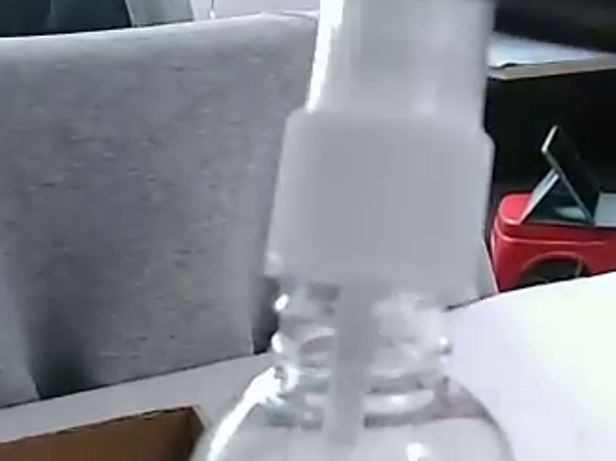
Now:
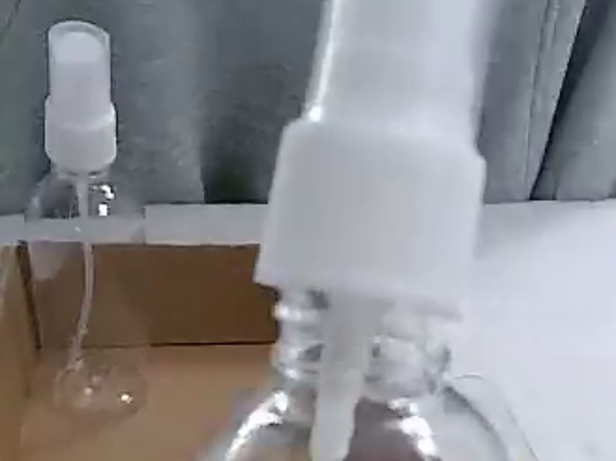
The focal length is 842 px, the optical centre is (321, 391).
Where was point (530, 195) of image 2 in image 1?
hidden
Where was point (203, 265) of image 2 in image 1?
[25, 456]
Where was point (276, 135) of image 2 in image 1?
[96, 319]
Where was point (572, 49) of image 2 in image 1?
hidden
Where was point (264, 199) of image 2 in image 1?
[101, 382]
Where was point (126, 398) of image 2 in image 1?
out of view
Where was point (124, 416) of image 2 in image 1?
out of view
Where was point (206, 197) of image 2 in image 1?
[40, 393]
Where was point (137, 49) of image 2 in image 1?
out of view
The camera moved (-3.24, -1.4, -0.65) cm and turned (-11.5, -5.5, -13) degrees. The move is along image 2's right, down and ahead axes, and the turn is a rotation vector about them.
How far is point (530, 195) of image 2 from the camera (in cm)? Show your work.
Same point in image 1: hidden, so can't triangulate
Estimated depth ≈ 53.0 cm
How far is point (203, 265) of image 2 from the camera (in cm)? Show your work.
Same point in image 1: (25, 456)
Lens distortion: small
Without the rotation = (25, 456) rotated by (11.5, 5.5, 13) degrees = (122, 230)
Parallax in x = 122 − 203 = -81 px
Pixels from centre = 122 − 321 = -199 px
Depth = (focal length × move right − pixels from centre × move ahead) ÷ parallax = (842 × (-3.24) − (-199) × (-0.65)) ÷ (-81) = (-2728.08 − 129.35) ÷ (-81) = -2857.43 ÷ (-81) = 35.3 cm
